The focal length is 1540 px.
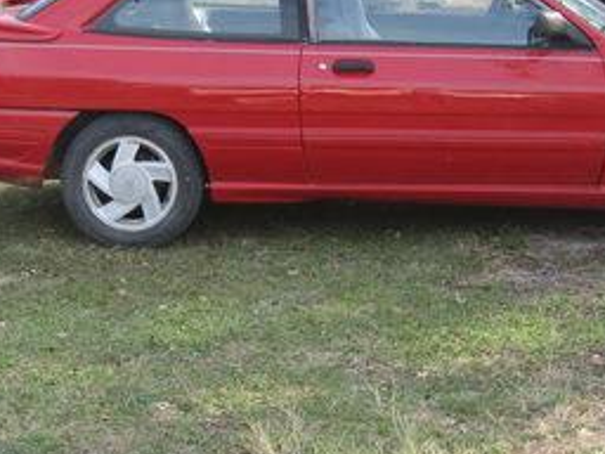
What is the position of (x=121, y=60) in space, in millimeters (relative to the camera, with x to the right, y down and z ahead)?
(-785, -724, 6696)

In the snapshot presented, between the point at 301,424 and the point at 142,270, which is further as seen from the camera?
the point at 142,270

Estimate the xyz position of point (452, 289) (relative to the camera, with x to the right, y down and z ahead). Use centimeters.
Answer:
(59, 25, 607)

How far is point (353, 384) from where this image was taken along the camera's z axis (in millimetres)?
4921

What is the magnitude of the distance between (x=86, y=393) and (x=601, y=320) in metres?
1.91

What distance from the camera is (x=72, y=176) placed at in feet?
22.4

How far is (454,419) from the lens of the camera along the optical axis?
4590 mm

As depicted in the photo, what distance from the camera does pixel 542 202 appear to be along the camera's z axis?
6.70 m

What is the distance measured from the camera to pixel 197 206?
6.79 metres

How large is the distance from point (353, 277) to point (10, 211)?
2191 millimetres

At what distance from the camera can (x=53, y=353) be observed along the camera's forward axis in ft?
17.5

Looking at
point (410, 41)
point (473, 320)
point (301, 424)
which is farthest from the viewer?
point (410, 41)

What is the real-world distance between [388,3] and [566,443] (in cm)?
287

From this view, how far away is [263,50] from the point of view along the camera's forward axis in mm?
6659

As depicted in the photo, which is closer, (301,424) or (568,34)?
(301,424)

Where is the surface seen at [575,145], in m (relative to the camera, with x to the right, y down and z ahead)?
(1.16, -0.35, 6.55)

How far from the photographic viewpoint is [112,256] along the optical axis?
6672mm

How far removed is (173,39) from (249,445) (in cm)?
280

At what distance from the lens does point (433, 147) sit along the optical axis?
21.6 ft

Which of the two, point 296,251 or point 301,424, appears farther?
point 296,251

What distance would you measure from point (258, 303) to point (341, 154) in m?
1.01

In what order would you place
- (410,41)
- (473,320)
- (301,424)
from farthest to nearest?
(410,41) > (473,320) > (301,424)

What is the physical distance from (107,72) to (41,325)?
145 cm
